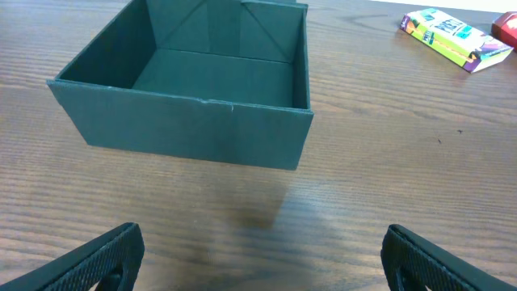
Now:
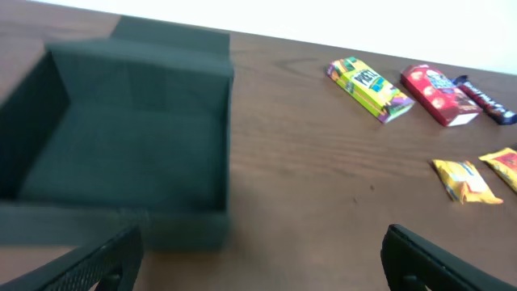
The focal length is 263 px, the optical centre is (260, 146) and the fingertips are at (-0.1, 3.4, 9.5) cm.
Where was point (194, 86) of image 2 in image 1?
[268, 23]
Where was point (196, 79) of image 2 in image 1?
[270, 14]
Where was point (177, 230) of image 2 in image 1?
[257, 128]
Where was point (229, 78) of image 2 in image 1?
[303, 11]
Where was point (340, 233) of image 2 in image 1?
[423, 168]
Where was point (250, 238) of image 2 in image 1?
[325, 163]
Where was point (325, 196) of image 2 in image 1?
[403, 134]
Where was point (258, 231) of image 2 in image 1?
[333, 158]
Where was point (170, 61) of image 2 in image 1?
out of view
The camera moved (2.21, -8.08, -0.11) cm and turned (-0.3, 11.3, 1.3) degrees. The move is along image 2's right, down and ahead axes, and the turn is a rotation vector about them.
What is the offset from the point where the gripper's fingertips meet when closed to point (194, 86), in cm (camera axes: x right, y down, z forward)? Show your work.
In image 1: (268, 23)
Lens distortion: small
With the camera's turn undone = (268, 23) rotated by (0.3, -11.3, -1.3) degrees = (213, 20)
Disparity in y = 20 - 86 = -66 px
Pixels from centre = 20 - 146 = -126 px
Depth = (focal length * move down - pixels from centre * move ahead) / disparity = (263 * (-8.08) - (-126) * (-0.11)) / (-66) = (-2125.04 - 13.86) / (-66) = -2138.9 / (-66) = 32.4 cm
Right of the camera = (x - centre x) * depth / focal length = (194 - 260) * 32.4 / 263 = -8.1 cm
Down from the camera = (y - centre y) * depth / focal length = (86 - 146) * 32.4 / 263 = -7.4 cm
From the fingertips = (right, down, depth) - fingertips = (-8.1, -7.4, 32.4) - (-0.1, 3.4, 9.5) = (-8.0, -10.8, 22.9) cm
Between the fingers? no
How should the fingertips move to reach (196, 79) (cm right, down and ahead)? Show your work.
In image 1: (270, 14)
Lens distortion: small
With the camera's turn undone = (270, 14) rotated by (0.3, -11.3, -1.3) degrees = (215, 11)
Disparity in y = 11 - 79 = -68 px
Pixels from centre = 11 - 146 = -135 px
Depth = (focal length * move down - pixels from centre * move ahead) / disparity = (263 * (-8.08) - (-135) * (-0.11)) / (-68) = (-2125.04 - 14.85) / (-68) = -2139.89 / (-68) = 31.5 cm
Right of the camera = (x - centre x) * depth / focal length = (196 - 260) * 31.5 / 263 = -7.7 cm
Down from the camera = (y - centre y) * depth / focal length = (79 - 146) * 31.5 / 263 = -8.0 cm
From the fingertips = (right, down, depth) - fingertips = (-7.7, -8.0, 31.5) - (-0.1, 3.4, 9.5) = (-7.6, -11.4, 22.0) cm
Between the fingers? no
